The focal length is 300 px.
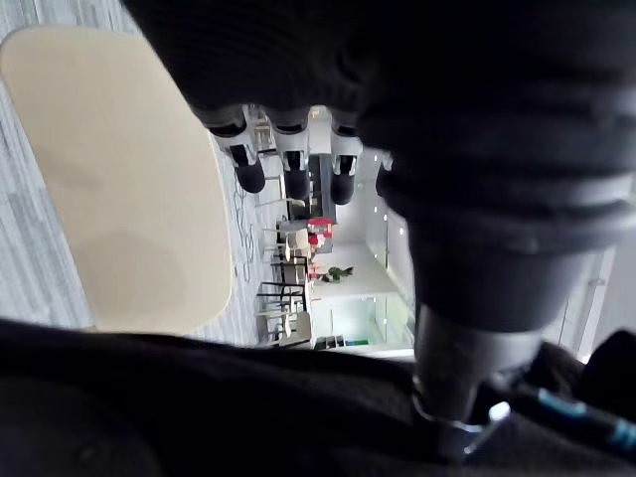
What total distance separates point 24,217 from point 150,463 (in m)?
1.192

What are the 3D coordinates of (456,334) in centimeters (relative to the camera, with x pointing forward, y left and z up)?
(6.2, -2.7, -1.8)

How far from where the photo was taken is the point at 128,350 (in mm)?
81

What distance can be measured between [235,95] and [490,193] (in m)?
0.062

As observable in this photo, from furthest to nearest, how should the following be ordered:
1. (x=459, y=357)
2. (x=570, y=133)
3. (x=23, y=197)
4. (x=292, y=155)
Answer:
(x=23, y=197)
(x=292, y=155)
(x=459, y=357)
(x=570, y=133)

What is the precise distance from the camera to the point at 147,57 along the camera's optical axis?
309 mm

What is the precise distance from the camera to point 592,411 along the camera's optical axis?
70 millimetres

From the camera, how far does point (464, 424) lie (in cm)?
7.4

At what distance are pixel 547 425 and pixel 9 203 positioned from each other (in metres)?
1.232

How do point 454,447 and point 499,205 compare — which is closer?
point 499,205

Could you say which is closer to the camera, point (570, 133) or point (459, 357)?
point (570, 133)

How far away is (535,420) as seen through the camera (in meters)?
0.073

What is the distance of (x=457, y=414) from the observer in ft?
0.241

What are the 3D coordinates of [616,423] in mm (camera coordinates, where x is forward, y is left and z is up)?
(69, -68, -41)

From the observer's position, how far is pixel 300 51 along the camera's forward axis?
5.8cm

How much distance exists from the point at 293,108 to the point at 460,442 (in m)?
0.092

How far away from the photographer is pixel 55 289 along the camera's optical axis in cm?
98.3

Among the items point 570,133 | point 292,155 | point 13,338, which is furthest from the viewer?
point 292,155

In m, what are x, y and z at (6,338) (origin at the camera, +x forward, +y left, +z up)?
(0.085, 0.092, -0.026)

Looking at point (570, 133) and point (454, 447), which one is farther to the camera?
point (454, 447)

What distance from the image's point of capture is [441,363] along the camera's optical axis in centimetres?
6.7
